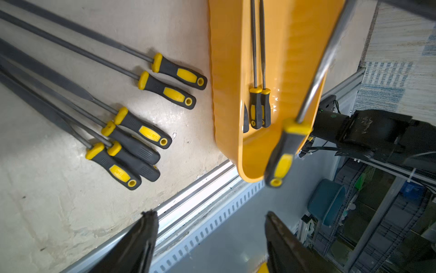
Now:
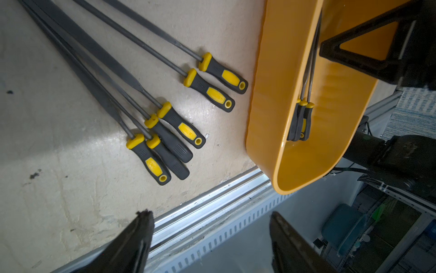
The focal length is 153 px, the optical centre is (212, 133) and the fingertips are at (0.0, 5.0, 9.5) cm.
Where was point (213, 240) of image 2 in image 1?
[199, 233]
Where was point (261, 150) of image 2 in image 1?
[226, 144]
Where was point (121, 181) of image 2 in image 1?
[88, 193]
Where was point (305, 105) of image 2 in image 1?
[259, 92]
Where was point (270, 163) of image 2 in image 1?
[235, 153]
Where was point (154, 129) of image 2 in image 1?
[112, 136]
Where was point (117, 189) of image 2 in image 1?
[86, 201]
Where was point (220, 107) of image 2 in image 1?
[181, 105]
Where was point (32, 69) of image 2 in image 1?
out of view
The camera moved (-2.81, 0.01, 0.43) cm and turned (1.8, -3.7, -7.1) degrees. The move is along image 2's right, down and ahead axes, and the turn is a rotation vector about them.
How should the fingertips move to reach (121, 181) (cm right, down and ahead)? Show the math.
Match in image 1: (88, 193)
Lens distortion: small
With the camera's turn undone = (88, 193) rotated by (-1.8, 3.7, 7.1) degrees = (96, 181)
Disparity in x = 96 - 121 = -25 px
Pixels from centre = 96 - 212 = -116 px
Depth = (focal length · move right - pixels from centre · move ahead) / disparity = (153 · (-2.81) - (-116) · 0.43) / (-25) = (-429.93 - (-49.88)) / (-25) = -380.05 / (-25) = 15.2 cm
Right of the camera ≈ -9.0 cm
Down from the camera ≈ 4.5 cm
From the fingertips = (right, down, depth) - fingertips = (-9.0, 4.5, 15.2) - (0.0, 5.0, 9.5) = (-9.0, -0.5, 5.7) cm
Between the fingers? no
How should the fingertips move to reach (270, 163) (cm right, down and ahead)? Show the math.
Match in image 1: (235, 153)
Lens distortion: small
With the camera's turn undone = (235, 153) rotated by (-1.8, 3.7, 7.1) degrees = (242, 162)
Disparity in x = 242 - 270 = -28 px
Pixels from centre = 242 - 212 = 30 px
Depth = (focal length · move right - pixels from centre · move ahead) / disparity = (153 · (-2.81) - 30 · 0.43) / (-28) = (-429.93 - 12.9) / (-28) = -442.83 / (-28) = 15.8 cm
Right of the camera ≈ 6.0 cm
Down from the camera ≈ 2.9 cm
From the fingertips = (right, down, depth) - fingertips = (6.0, 2.9, 15.8) - (0.0, 5.0, 9.5) = (6.0, -2.1, 6.3) cm
Between the fingers? no
